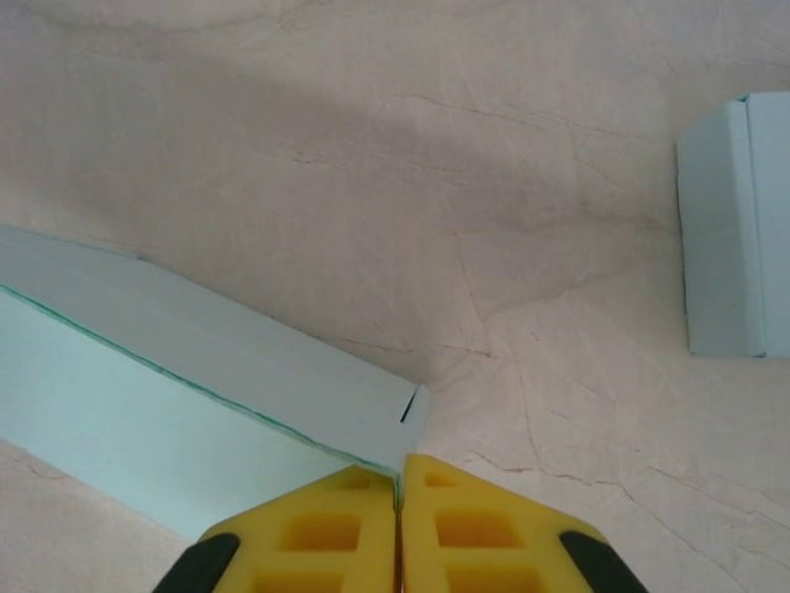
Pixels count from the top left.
[request] The pale teal paper box at (733, 155) is on the left or the right of the end effector?
[A] right
[B] left
[reply] A
[request] find the forward offset of the pale teal paper box at (733, 155) from the fingertips along the gripper's pointing direction
[A] 33.0 cm
[B] 20.2 cm
[C] 12.4 cm
[D] 54.0 cm
[reply] C
[request] In the eye-in-hand camera, how far vertically is the pale teal paper box at (733, 155) from the gripper's approach line?
[A] up 4.0 cm
[B] down 4.0 cm
[reply] A
